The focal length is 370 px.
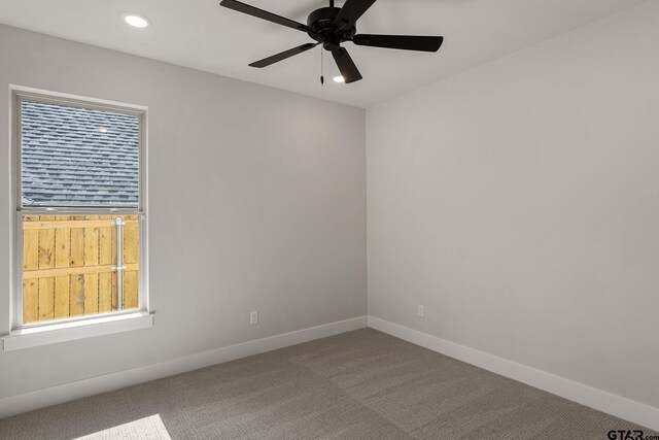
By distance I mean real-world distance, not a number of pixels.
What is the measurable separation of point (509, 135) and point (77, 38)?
3380 millimetres

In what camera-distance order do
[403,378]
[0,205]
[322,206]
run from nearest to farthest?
[0,205] < [403,378] < [322,206]

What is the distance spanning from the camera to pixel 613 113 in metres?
2.42

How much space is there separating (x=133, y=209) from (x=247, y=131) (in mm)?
1236

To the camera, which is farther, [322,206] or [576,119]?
[322,206]

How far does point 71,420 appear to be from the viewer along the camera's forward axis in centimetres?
241

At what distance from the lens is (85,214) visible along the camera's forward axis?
9.25 ft

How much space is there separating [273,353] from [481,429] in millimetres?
1960

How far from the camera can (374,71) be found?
328 cm

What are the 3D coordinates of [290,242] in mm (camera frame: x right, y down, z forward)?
(-403, 236, 3812)

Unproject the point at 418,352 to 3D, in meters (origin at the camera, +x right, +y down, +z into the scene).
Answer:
(0.86, 1.29, 3.55)

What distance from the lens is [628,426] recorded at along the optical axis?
2.30 meters

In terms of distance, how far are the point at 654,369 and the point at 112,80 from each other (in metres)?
4.25

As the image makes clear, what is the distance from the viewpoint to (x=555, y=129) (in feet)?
8.86

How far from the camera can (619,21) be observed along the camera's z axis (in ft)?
7.82

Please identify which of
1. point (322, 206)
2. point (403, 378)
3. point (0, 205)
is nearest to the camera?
point (0, 205)

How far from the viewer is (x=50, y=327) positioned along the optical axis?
2.66 metres

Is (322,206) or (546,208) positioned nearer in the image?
(546,208)

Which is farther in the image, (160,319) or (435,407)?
(160,319)

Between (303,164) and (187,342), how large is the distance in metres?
2.04

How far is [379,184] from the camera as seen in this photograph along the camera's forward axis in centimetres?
425

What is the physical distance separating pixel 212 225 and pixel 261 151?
0.86 m

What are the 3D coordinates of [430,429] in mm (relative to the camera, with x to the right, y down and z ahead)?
(638, 1316, 2301)
